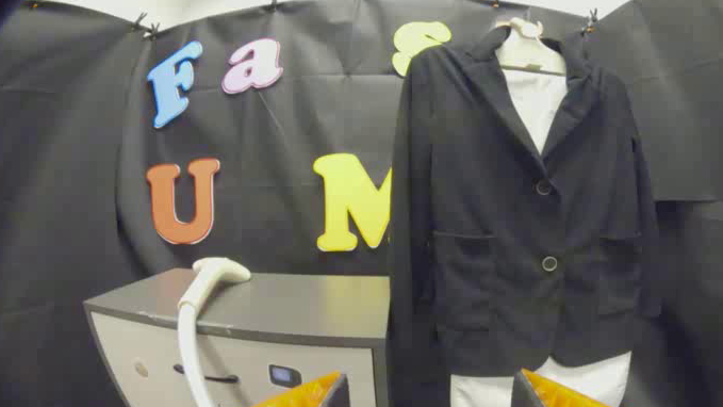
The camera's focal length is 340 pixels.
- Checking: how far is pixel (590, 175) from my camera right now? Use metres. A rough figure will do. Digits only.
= 0.46
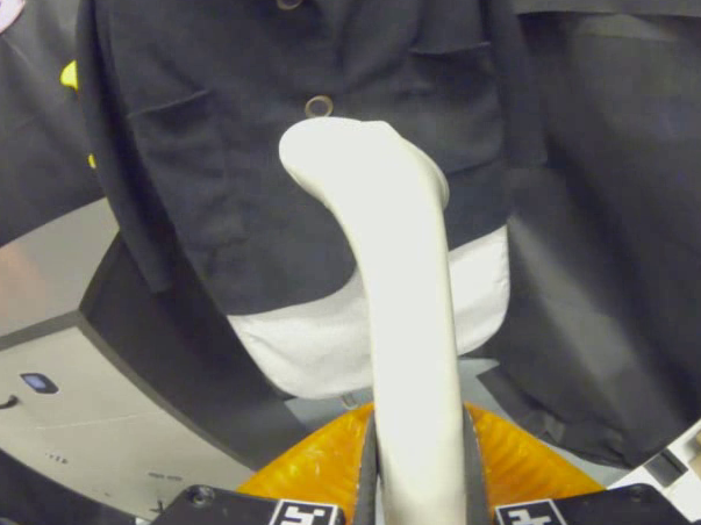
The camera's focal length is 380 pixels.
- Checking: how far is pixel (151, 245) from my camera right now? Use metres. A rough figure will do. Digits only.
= 0.36
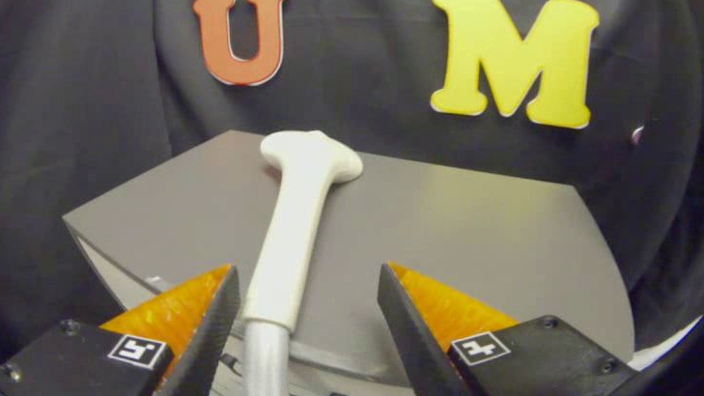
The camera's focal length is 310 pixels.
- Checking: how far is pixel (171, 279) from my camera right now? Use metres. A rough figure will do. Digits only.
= 0.18
